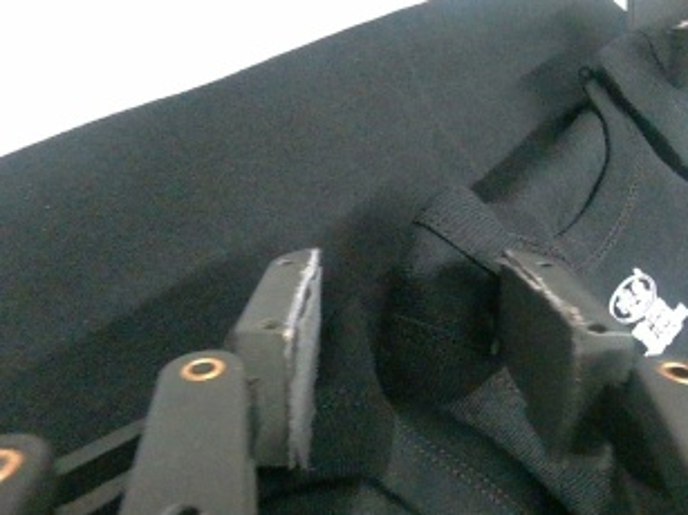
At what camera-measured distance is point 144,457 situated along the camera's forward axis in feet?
0.18

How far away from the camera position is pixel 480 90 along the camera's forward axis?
0.19 metres

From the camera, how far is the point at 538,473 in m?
0.10

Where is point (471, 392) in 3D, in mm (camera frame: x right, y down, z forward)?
(27, 28, 100)

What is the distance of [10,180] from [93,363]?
46 millimetres

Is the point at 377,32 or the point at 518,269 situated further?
the point at 377,32

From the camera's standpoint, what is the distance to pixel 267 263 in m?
0.13

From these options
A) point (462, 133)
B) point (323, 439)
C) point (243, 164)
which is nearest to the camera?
point (323, 439)

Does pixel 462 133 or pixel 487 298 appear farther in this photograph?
pixel 462 133

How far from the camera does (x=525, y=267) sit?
91 mm

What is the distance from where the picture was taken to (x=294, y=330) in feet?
0.25

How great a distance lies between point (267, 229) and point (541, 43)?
172 millimetres

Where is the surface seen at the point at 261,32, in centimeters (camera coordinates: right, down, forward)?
(-2.7, -7.4, 16.0)

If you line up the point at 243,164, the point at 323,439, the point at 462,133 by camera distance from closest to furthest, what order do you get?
the point at 323,439 → the point at 243,164 → the point at 462,133

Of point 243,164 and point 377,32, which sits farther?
point 377,32

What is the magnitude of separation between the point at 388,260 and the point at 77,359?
8.1cm

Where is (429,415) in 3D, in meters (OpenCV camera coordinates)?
(0.018, 0.033, 0.100)

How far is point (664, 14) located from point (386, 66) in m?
0.13

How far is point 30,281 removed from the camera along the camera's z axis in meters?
0.10

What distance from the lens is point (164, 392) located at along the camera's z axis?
0.06 metres

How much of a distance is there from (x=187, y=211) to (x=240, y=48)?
0.06m

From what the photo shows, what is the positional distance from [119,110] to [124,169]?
1.8cm

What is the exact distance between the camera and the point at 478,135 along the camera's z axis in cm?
18.0
